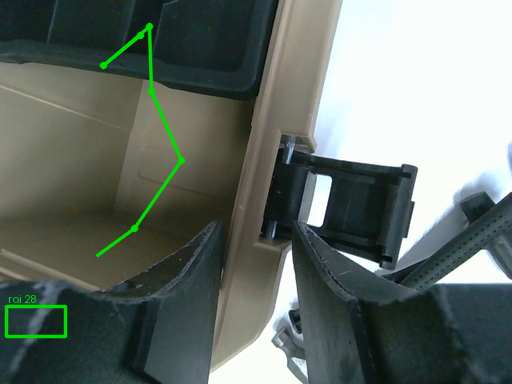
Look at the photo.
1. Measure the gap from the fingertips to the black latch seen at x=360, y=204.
The black latch seen at x=360, y=204 is located 2.1 in from the end effector's fingertips.
